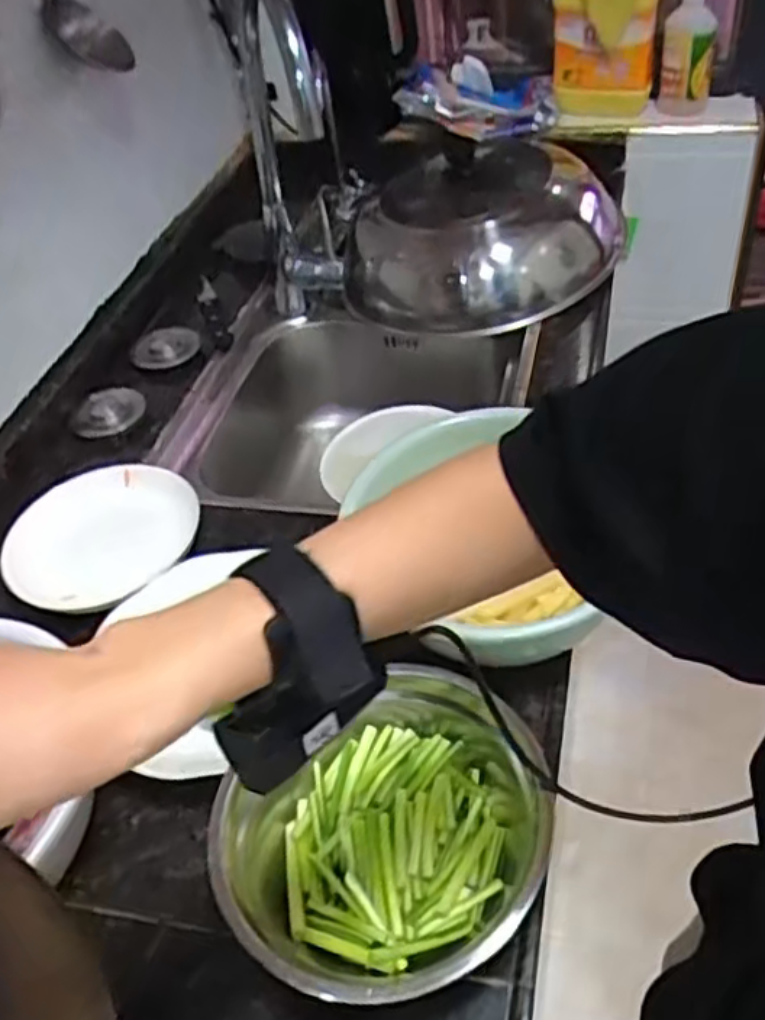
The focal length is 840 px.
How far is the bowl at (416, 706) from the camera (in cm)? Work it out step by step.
Edge pixels: (240, 944), (518, 761)
Real span: about 21.7 cm
Apparent span = sqrt((518 - 240)^2 + (944 - 761)^2) = 333 px
Depth = focal length * real span / apparent span = 840 * 21.7 / 333 = 54.7 cm
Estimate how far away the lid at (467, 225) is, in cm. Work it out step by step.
Edge pixels: (347, 235), (625, 235)
Real span: about 39.1 cm
Apparent span = 625 - 347 = 278 px
Depth = focal length * real span / apparent span = 840 * 39.1 / 278 = 118.1 cm
